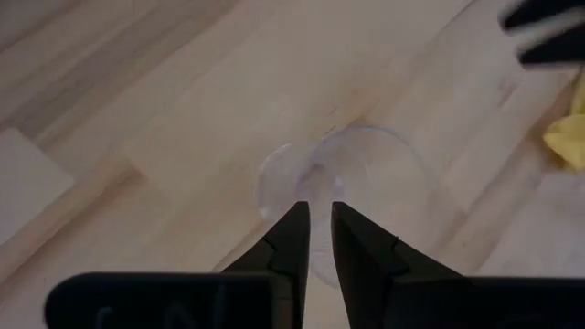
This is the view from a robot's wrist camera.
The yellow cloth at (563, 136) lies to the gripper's right.
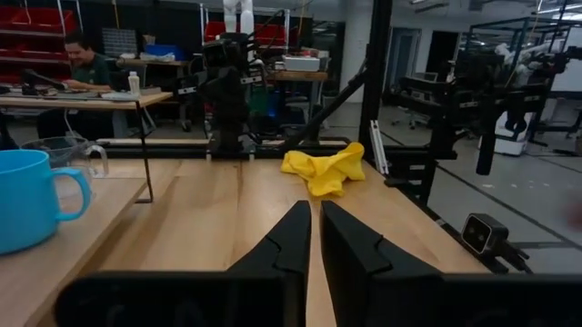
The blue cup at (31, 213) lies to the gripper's left.
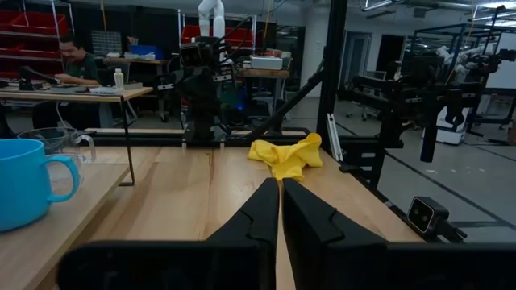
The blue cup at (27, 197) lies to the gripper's left.
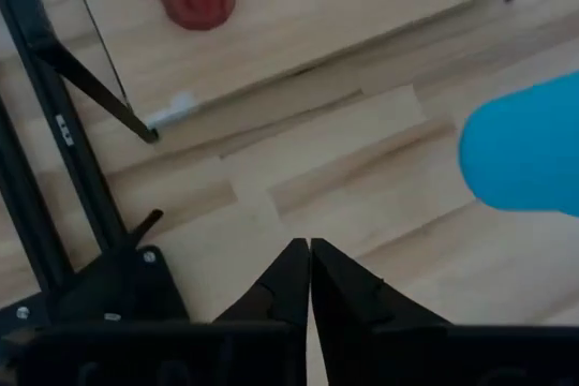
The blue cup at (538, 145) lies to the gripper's right.
